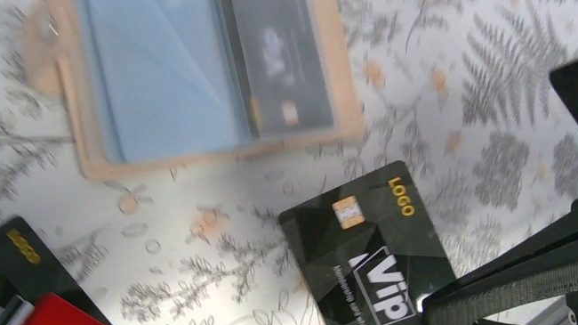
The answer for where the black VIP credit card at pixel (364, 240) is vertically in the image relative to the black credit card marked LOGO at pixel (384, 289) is up.
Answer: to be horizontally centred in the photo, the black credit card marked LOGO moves left.
